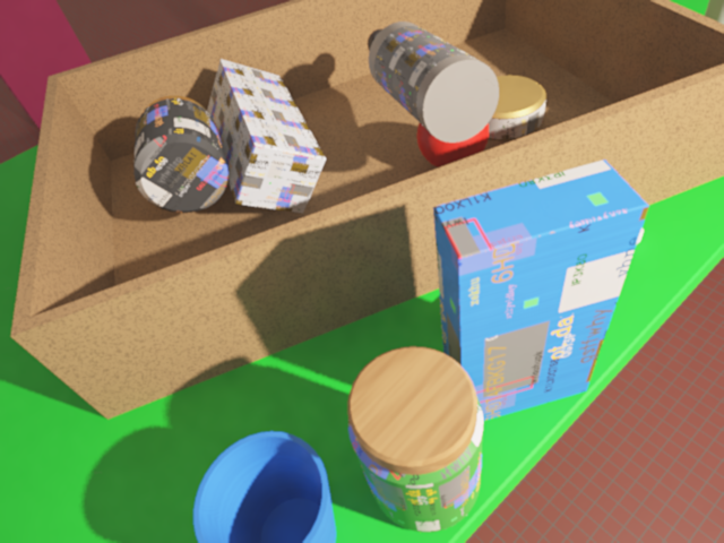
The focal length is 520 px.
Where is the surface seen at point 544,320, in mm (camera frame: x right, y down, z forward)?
(103, 28, 292)

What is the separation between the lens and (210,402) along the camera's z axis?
0.417 metres

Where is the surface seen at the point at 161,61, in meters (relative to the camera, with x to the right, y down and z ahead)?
(-0.240, -0.251, 0.618)

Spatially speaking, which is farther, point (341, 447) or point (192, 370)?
point (192, 370)

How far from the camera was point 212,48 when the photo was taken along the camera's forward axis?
0.628 meters

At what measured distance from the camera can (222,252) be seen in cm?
35.4

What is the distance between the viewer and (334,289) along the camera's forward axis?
410 mm

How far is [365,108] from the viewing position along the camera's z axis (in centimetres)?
66.5

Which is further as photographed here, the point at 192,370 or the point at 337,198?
the point at 337,198

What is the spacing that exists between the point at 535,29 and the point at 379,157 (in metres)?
0.293

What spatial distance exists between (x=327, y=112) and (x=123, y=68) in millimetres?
246

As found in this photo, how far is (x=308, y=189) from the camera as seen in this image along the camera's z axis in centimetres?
52.8

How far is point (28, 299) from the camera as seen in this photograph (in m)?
0.353

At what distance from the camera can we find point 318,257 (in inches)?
14.96

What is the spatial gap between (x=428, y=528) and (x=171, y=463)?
0.197m

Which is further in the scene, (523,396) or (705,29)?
(705,29)

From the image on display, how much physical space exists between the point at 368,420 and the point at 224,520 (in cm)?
11.5
